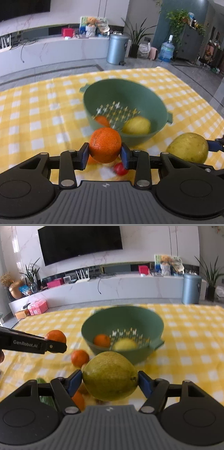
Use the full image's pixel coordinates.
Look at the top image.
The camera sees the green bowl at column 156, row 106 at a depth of 32.3cm.
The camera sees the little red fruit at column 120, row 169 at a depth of 22.7cm.
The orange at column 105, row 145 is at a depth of 12.7cm.
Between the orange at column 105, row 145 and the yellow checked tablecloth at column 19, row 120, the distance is 28.6cm.
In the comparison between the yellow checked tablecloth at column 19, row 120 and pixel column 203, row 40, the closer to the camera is the yellow checked tablecloth at column 19, row 120.
